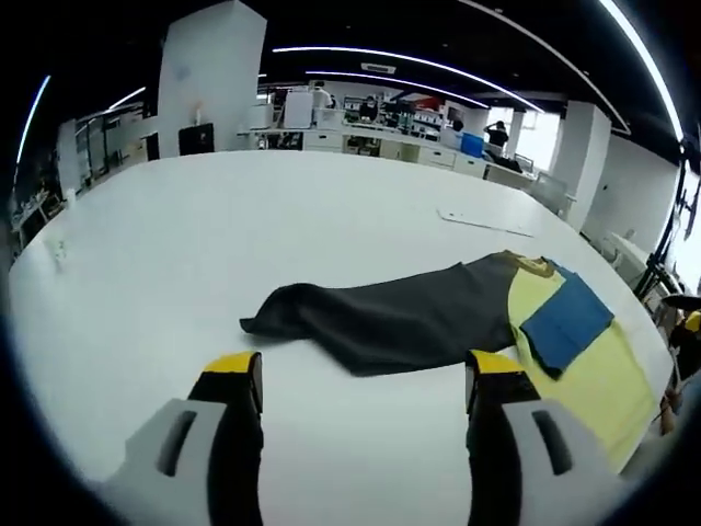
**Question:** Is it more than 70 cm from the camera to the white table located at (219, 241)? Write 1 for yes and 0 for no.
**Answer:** 0

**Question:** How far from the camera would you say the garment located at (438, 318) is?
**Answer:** 22.5 cm.

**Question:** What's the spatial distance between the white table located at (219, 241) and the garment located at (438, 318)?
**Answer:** 31.4 cm.

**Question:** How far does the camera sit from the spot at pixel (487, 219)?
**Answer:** 51.1 cm.

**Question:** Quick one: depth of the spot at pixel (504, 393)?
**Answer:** 6.5 cm.

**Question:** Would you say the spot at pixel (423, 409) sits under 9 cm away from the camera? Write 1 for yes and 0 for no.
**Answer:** 0

